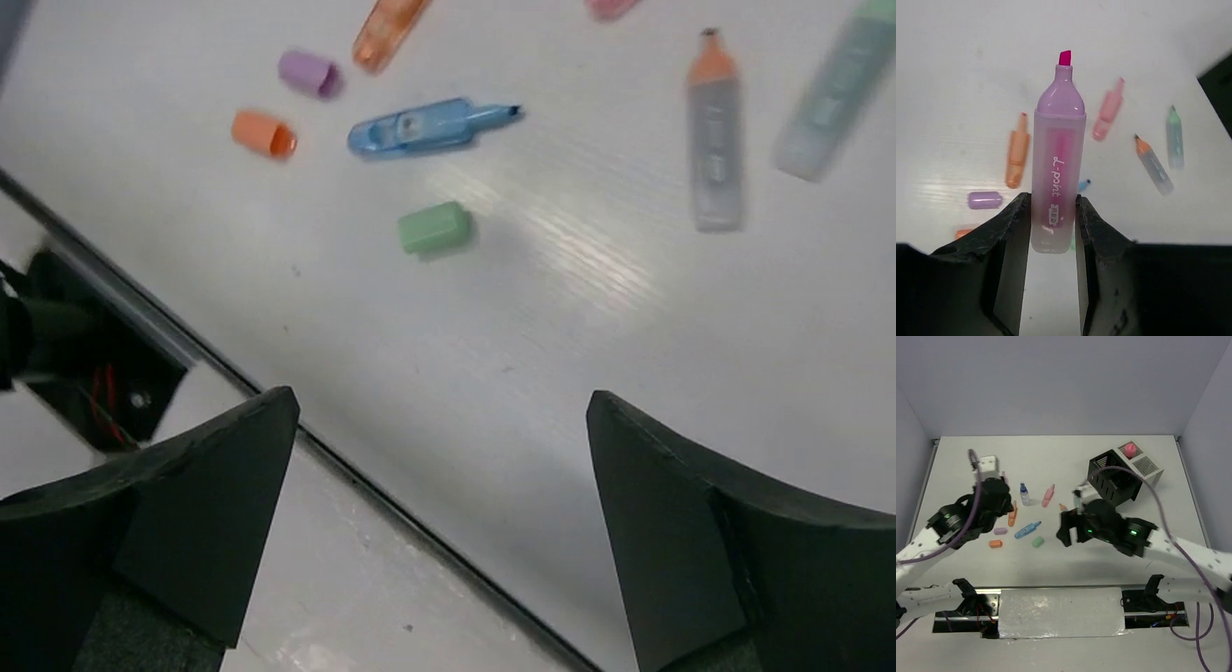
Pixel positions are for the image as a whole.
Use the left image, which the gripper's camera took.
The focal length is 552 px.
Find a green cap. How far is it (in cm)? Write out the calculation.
Pixel: (433, 227)
Edges: (429, 206), (443, 251)
Apparent size = √((443 − 429)² + (251 − 206)²) = 47 px
Physical size ≈ 2.7 cm
Depth = focal length × physical size / apparent size = 552 × 2.7 / 47 = 31.7 cm
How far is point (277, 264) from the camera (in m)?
0.38
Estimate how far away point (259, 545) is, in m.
0.13
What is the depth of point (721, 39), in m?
0.28
